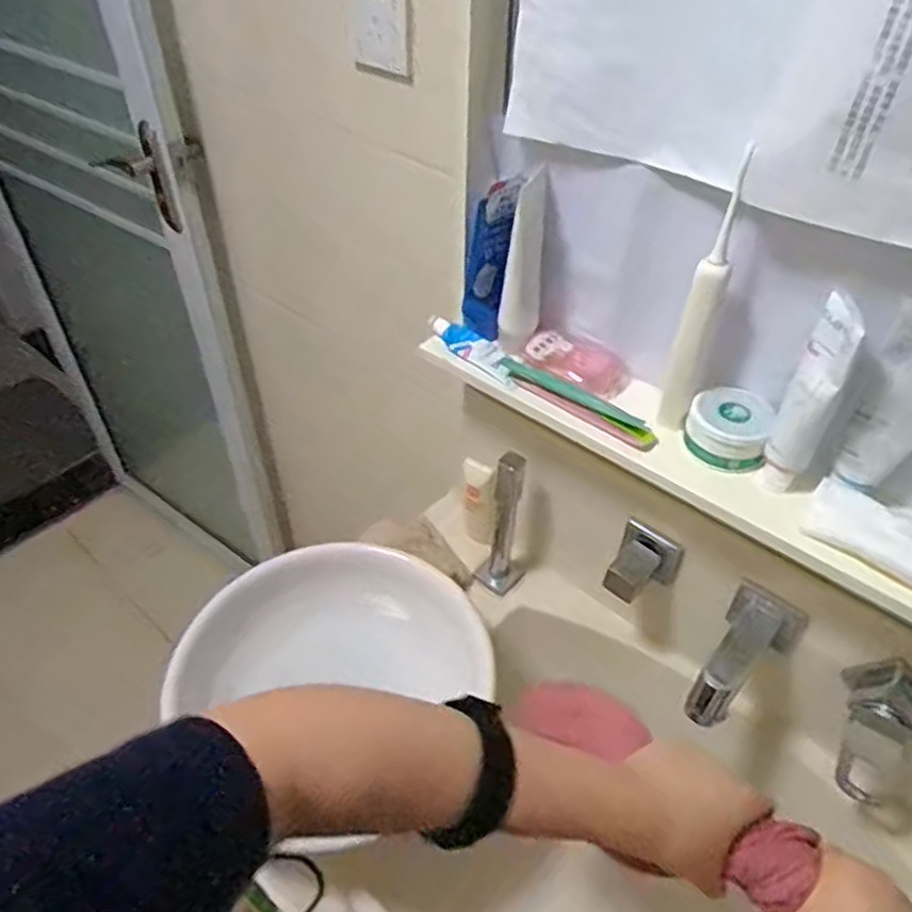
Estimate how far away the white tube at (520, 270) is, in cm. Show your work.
Opposite edges: (530, 171), (515, 352)
Actual size ≈ 16.5 cm
Size in the image = √((530 - 515)² + (352 - 171)²) = 182 px
Focal length ≈ 700 px
Depth = focal length × actual size / size in the image = 700 × 16.5 / 182 = 63.5 cm
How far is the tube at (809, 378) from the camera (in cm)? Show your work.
Opposite edges: (853, 299), (772, 491)
Actual size ≈ 15.3 cm
Size in the image = √((853 - 772)² + (491 - 299)²) = 208 px
Depth = focal length × actual size / size in the image = 700 × 15.3 / 208 = 51.5 cm
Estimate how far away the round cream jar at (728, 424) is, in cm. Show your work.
Opposite edges: (683, 428), (772, 428)
Actual size ≈ 7.3 cm
Size in the image = 772 - 683 = 89 px
Depth = focal length × actual size / size in the image = 700 × 7.3 / 89 = 57.4 cm
